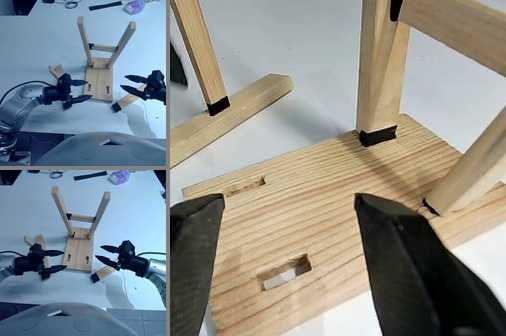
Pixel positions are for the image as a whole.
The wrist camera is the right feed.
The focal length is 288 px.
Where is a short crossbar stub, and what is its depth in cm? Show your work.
Pixel: (197, 45)
Edges: (185, 46), (210, 38)
Size in the image = √((210 − 185)² + (46 − 38)²) = 26 px
Physical size ≈ 2.4 cm
Distance from the camera = focal length × physical size ÷ size in the image = 288 × 2.4 ÷ 26 = 26.6 cm
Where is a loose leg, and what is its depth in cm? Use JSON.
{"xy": [221, 119], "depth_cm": 32.7}
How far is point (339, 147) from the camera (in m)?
0.269
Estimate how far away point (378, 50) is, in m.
0.216
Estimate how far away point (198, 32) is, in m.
0.272
